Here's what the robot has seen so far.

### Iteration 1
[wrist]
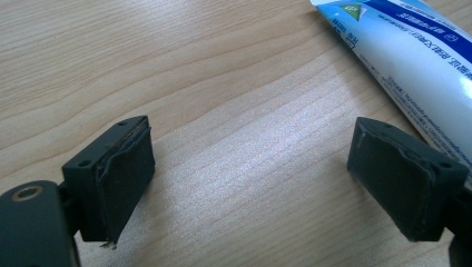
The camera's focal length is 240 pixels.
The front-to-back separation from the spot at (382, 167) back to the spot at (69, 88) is 42 millimetres.
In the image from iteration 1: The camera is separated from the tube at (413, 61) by 100 millimetres.

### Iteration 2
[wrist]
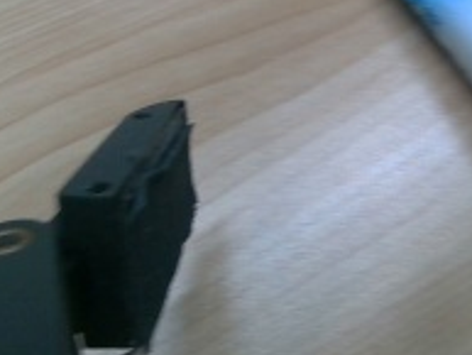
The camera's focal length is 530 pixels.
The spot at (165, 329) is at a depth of 126 millimetres.
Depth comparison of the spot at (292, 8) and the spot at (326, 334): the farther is the spot at (292, 8).

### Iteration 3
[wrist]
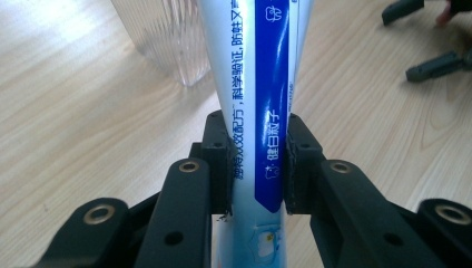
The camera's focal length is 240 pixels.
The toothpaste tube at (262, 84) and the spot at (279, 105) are 10 millimetres apart.
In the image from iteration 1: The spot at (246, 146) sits 107 millimetres from the camera.

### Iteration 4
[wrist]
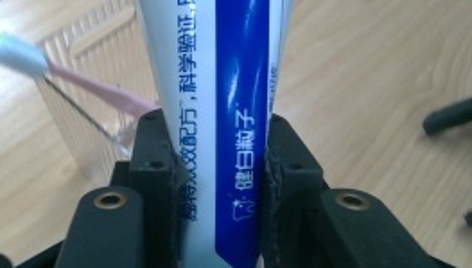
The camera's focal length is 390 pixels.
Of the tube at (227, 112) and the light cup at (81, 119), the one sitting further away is the light cup.
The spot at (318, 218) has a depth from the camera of 78 millimetres.
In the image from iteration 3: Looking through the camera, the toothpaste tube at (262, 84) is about 82 millimetres away.
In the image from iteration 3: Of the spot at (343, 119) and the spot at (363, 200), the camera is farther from the spot at (343, 119).
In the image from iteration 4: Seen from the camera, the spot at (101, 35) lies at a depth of 231 millimetres.
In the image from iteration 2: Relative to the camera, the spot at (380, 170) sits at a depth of 136 millimetres.
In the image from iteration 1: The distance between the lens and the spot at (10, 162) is 101 millimetres.
